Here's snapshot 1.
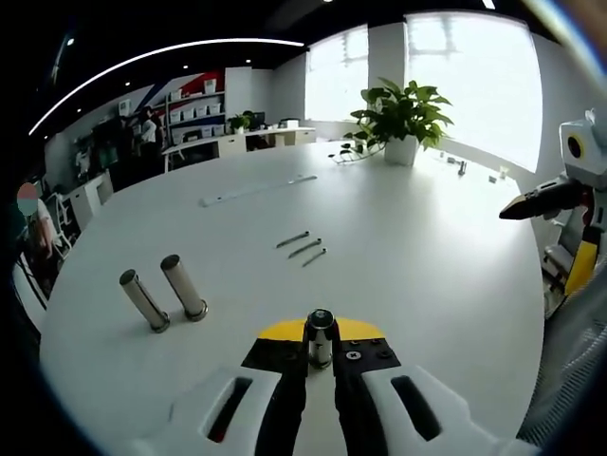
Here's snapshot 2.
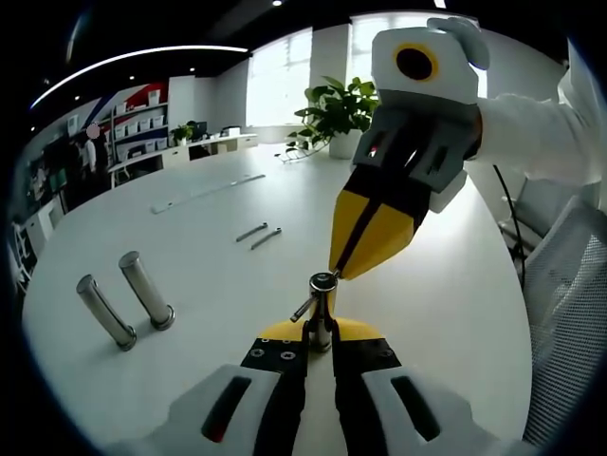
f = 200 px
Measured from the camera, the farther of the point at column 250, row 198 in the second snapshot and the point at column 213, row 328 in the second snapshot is the point at column 250, row 198 in the second snapshot.
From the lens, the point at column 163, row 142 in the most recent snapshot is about 3368 mm away.
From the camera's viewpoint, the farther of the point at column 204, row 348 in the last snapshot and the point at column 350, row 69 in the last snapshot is the point at column 350, row 69 in the last snapshot.
